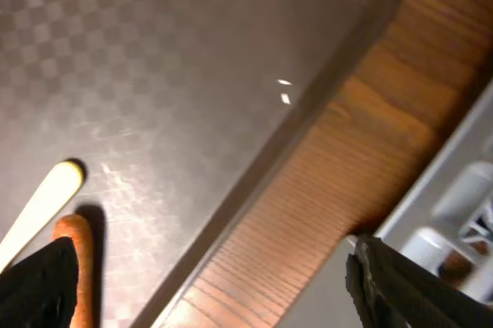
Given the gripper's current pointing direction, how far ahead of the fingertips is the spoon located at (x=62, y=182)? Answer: The spoon located at (x=62, y=182) lies ahead of the gripper tips, along the gripper axis, by 14.2 cm.
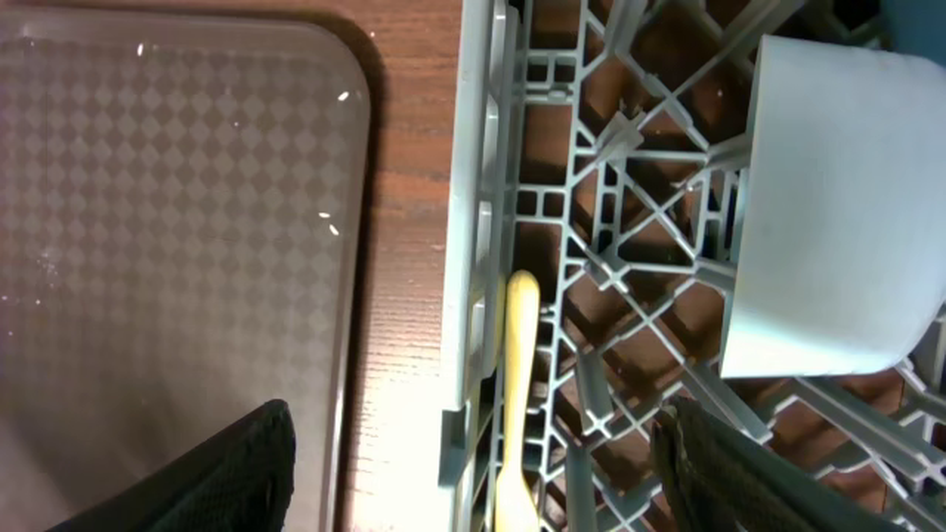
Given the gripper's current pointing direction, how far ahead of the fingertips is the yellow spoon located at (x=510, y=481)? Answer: The yellow spoon located at (x=510, y=481) lies ahead of the gripper tips, along the gripper axis, by 11.5 cm.
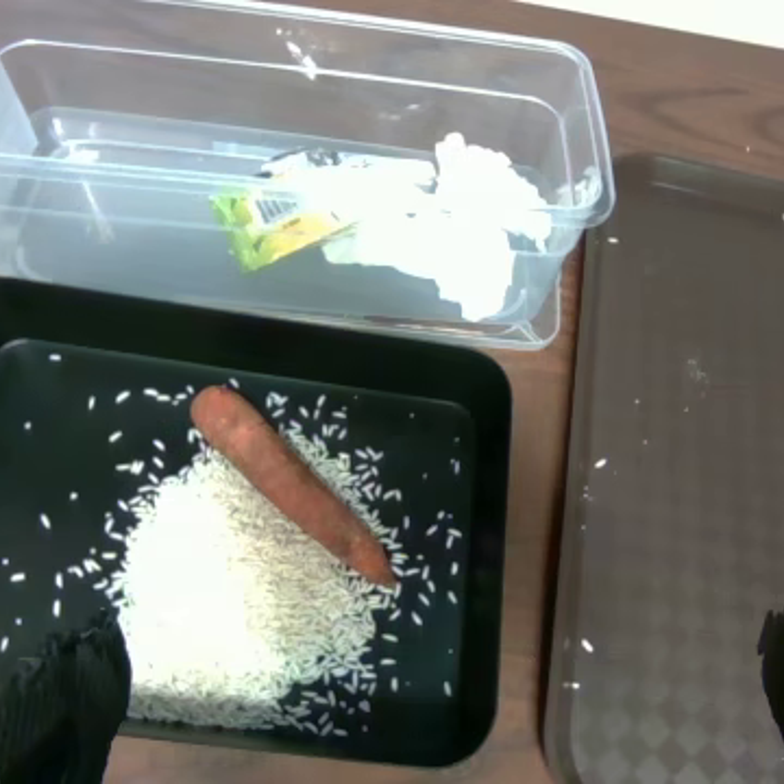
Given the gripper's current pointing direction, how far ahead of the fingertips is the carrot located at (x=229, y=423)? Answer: The carrot located at (x=229, y=423) lies ahead of the gripper tips, along the gripper axis, by 21.1 cm.
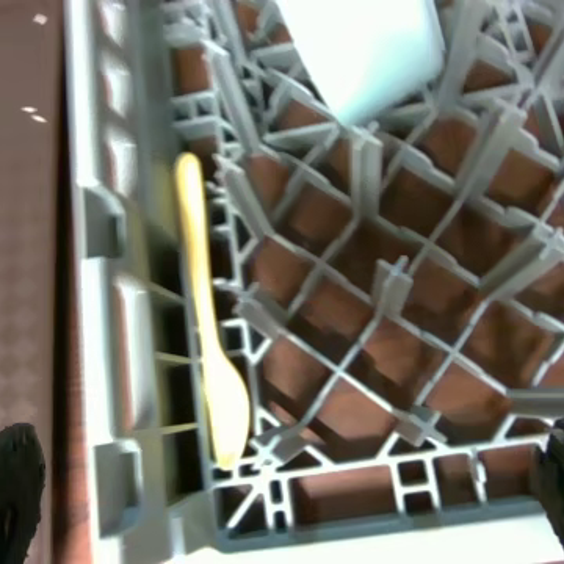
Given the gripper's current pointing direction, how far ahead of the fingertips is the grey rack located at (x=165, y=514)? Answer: The grey rack located at (x=165, y=514) lies ahead of the gripper tips, along the gripper axis, by 6.9 cm.
